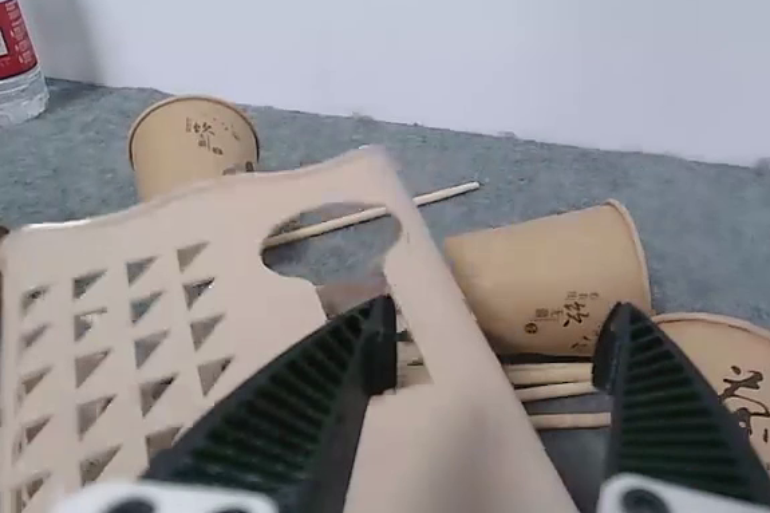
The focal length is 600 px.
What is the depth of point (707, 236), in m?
0.40
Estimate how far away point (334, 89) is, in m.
0.49
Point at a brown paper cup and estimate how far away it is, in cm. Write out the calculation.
Pixel: (543, 281)
Edges: (537, 220), (567, 354)
Size in the image = sqrt((567 - 537)^2 + (354 - 220)^2) = 137 px
Real size ≈ 6.3 cm
Distance from the camera = focal length * real size / size in the image = 600 * 6.3 / 137 = 27.6 cm
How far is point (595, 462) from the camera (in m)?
0.25
